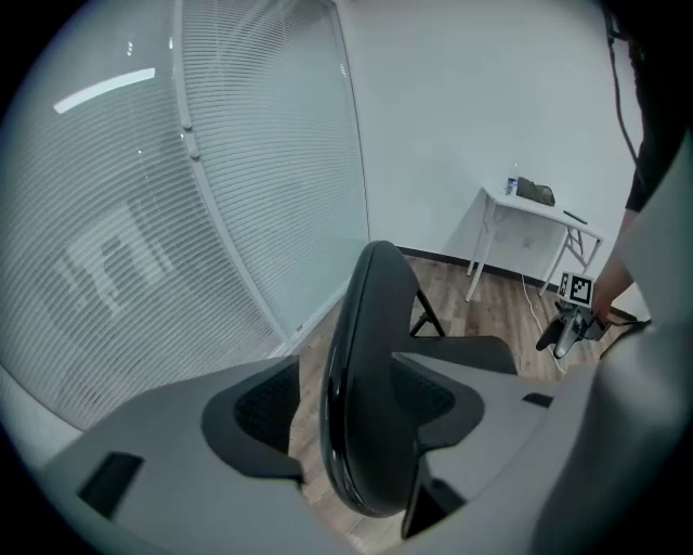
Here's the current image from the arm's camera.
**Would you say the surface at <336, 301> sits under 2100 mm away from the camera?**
yes

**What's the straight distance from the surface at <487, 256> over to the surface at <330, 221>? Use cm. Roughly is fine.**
around 145 cm

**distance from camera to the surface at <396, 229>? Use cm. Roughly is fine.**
around 152 cm

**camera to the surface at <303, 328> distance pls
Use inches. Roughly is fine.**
around 40 in

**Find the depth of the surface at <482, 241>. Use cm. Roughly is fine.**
around 120 cm

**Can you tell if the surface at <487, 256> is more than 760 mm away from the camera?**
yes

